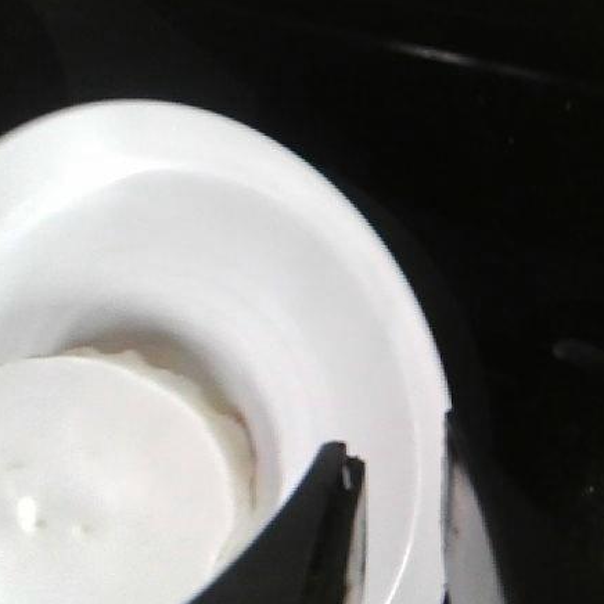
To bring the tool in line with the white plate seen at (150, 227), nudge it left.
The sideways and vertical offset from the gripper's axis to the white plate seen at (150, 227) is 7.2 centimetres to the left and 2.2 centimetres up.
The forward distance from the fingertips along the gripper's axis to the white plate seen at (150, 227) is 9.3 centimetres.
